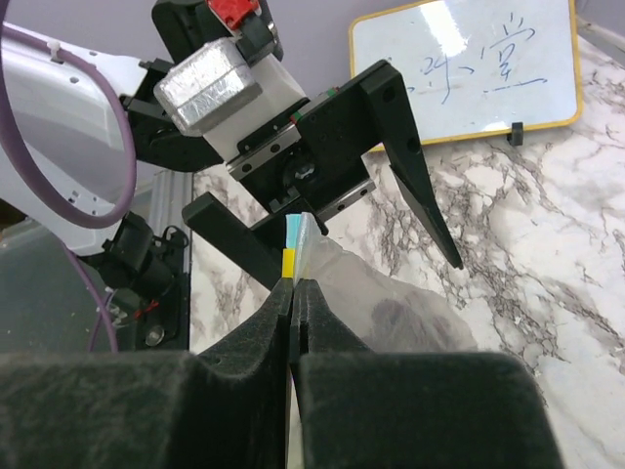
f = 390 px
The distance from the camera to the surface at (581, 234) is 43.0 centimetres.
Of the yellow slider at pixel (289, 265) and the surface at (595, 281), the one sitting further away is the surface at (595, 281).
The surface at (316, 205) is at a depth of 27.1 centimetres.
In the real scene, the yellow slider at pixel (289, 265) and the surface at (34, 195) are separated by 38.0 centimetres, point to point.
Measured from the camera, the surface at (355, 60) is 59.2 centimetres away.
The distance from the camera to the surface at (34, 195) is 39.6 centimetres.
